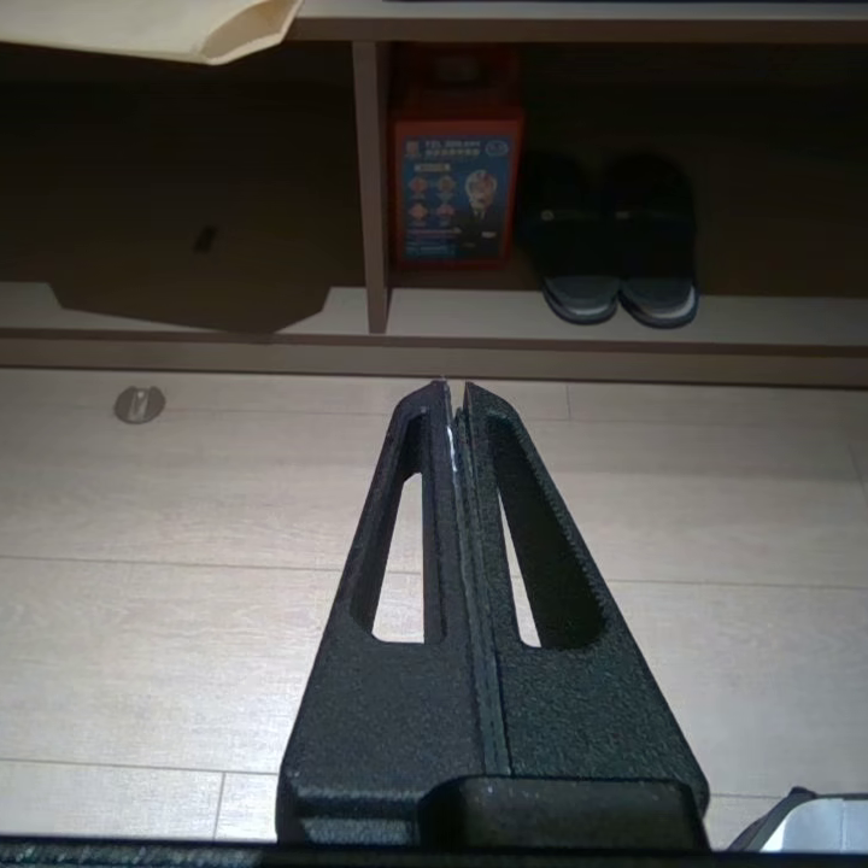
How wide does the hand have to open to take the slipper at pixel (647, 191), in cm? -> 9.7 cm
